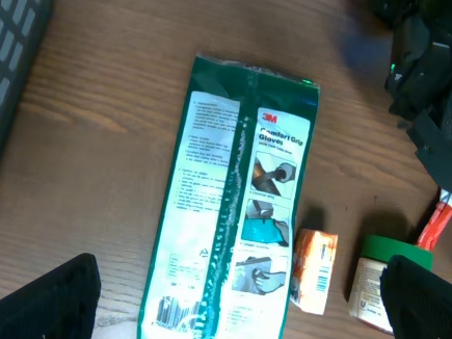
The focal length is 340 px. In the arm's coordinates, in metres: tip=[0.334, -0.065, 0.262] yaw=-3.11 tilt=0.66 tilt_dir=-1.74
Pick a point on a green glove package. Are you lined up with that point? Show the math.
Green glove package: at (216, 293)
Where the gripper would land, going straight down: (199, 235)
Gap right in the picture ≈ 0.017 m
Gap up in the picture ≈ -0.053 m
Picture right, in the arm's axes = (cos(yaw), sin(yaw)) = (cos(-3.11), sin(-3.11)) = (-1.000, -0.032)
Picture up, in the arm's axes = (-sin(yaw), cos(yaw)) = (0.032, -1.000)
Move = gap right * picture right + gap up * picture up = 0.017 * (-1.000, -0.032) + (-0.053) * (0.032, -1.000) = (-0.019, 0.052) m
New position = tip + move = (0.334, -0.065) + (-0.019, 0.052) = (0.315, -0.013) m
Length of the move = sqrt((-0.019)^2 + 0.052^2) = 0.055 m
Lined up (within 0.02 m)? 0.055 >= 0.02, so no
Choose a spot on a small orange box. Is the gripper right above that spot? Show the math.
Small orange box: at (315, 242)
Where the gripper would land, going straight down: (199, 235)
Gap right in the picture ≈ 0.110 m
Gap up in the picture ≈ -0.006 m
Picture right, in the arm's axes = (cos(yaw), sin(yaw)) = (cos(-3.11), sin(-3.11)) = (-1.000, -0.032)
Picture up, in the arm's axes = (-sin(yaw), cos(yaw)) = (0.032, -1.000)
Move = gap right * picture right + gap up * picture up = 0.110 * (-1.000, -0.032) + (-0.006) * (0.032, -1.000) = (-0.110, 0.002) m
New position = tip + move = (0.334, -0.065) + (-0.110, 0.002) = (0.224, -0.063) m
Length of the move = sqrt((-0.110)^2 + 0.002^2) = 0.110 m
Lined up (within 0.02 m)? 0.110 >= 0.02, so no
